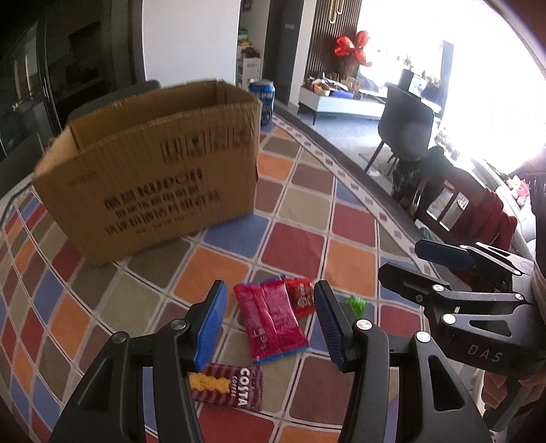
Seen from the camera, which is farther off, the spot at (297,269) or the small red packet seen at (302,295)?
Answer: spot at (297,269)
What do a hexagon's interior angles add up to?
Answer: The interior angles of a hexagon add up to 720 degrees.
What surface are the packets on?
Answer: A multicoloured tile-patterned tabletop
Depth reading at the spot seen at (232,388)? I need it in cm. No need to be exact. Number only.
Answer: 15
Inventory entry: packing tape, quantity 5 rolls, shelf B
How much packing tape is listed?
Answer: 5 rolls
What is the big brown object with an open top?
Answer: Box
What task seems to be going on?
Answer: A gripper seems to be picking up small packets, perhaps to pack them.
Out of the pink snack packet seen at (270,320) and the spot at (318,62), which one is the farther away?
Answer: spot at (318,62)
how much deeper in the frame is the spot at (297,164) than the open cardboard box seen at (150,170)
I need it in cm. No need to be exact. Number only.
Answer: 21
